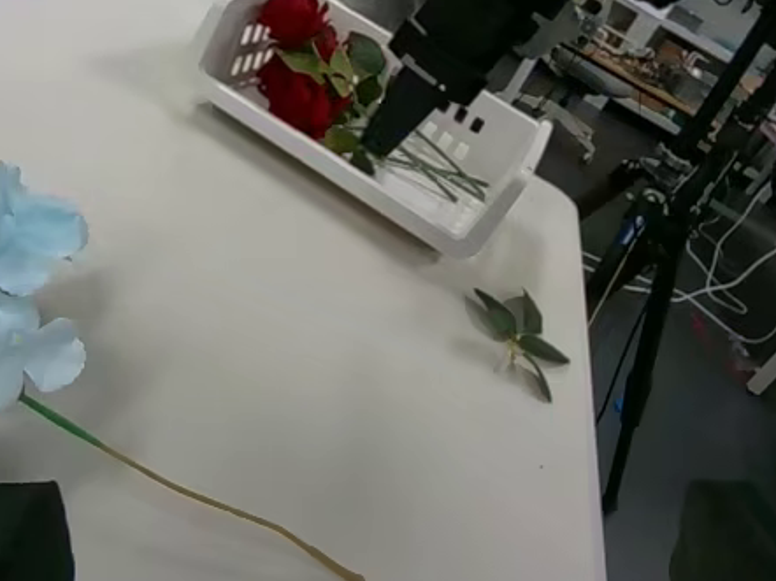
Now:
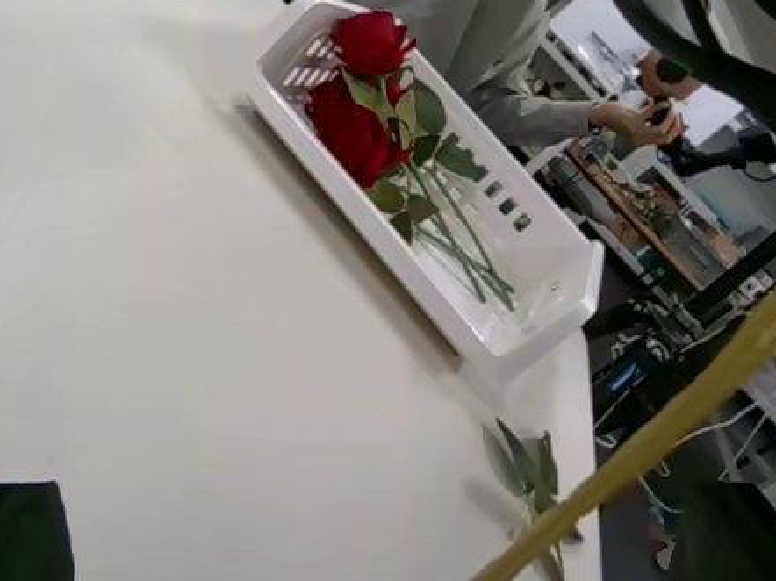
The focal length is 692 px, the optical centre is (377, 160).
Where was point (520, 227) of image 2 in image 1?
[476, 129]
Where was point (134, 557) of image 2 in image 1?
[176, 431]
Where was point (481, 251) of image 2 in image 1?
[448, 160]
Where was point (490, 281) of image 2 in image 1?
[460, 182]
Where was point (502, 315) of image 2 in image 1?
[476, 207]
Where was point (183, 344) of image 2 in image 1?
[185, 295]
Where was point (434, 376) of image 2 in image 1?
[413, 270]
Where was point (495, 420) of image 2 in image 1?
[474, 290]
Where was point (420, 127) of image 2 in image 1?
[363, 72]
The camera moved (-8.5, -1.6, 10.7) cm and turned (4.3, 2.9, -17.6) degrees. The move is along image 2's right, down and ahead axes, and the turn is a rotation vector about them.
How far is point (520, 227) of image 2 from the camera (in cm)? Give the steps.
Match in image 1: (476, 129)
Lens distortion: small
With the camera's turn undone = (476, 129) rotated by (-4.3, -2.9, 17.6) degrees = (438, 206)
Disparity in x = 438 − 520 = -82 px
Pixels from centre = 438 − 377 = 61 px
Depth = (focal length × move right − pixels from centre × move ahead) ÷ disparity = (692 × (-8.5) − 61 × 10.7) ÷ (-82) = (-5882 − 652.7) ÷ (-82) = -6534.7 ÷ (-82) = 79.7 cm
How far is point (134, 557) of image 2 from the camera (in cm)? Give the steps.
Match in image 1: (176, 431)
Lens distortion: small
With the camera's turn undone = (176, 431) rotated by (-4.3, -2.9, 17.6) degrees = (46, 414)
Disparity in y = 414 − 557 = -143 px
Pixels from centre = 414 − 160 = 254 px
Depth = (focal length × move down − pixels from centre × move ahead) ÷ disparity = (692 × (-1.6) − 254 × 10.7) ÷ (-143) = (-1107.2 − 2717.8) ÷ (-143) = -3825 ÷ (-143) = 26.7 cm
